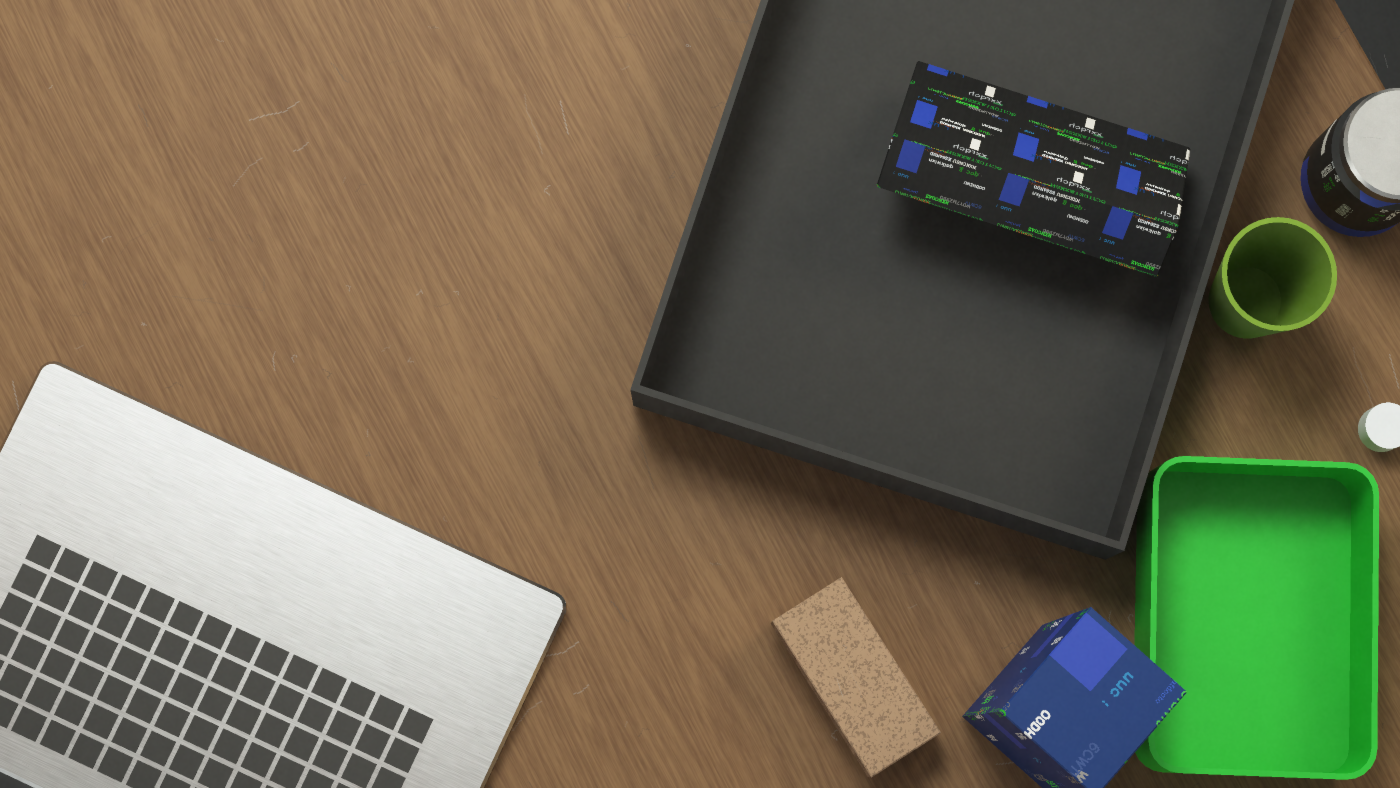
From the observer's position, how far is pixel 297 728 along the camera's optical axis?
164.2cm

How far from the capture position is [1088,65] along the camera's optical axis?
170.4cm

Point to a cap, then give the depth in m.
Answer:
(1380, 427), 1.658 m

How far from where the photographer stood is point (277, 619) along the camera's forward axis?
5.416 ft

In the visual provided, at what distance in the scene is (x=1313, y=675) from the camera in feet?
5.43

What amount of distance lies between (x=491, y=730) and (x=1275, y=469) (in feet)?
1.61

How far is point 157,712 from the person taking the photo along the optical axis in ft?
5.39

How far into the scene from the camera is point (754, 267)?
1.69 m

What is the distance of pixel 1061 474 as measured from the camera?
1.67 m

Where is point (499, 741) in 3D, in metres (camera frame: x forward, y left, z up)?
(1.642, 0.119, -0.206)

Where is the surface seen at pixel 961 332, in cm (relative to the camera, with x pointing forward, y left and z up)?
(168.2, -15.9, 3.7)

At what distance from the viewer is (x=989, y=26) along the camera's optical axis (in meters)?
1.71

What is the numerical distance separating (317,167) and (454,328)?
0.13m

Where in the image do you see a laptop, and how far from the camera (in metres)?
(236,617), 1.651 metres

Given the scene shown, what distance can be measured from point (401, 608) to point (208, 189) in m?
0.29

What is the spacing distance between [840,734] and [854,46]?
42.1 cm
